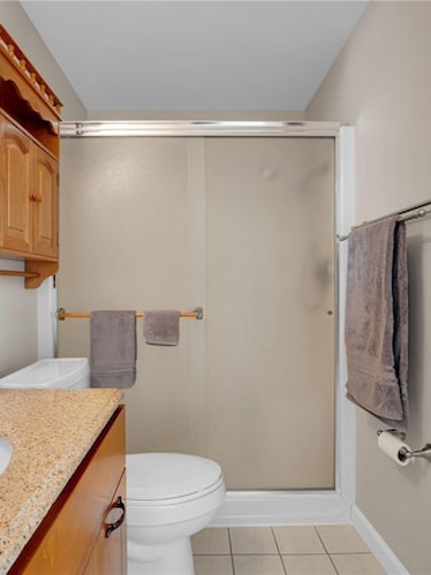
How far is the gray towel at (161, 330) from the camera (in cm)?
198.8
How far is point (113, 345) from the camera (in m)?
1.960
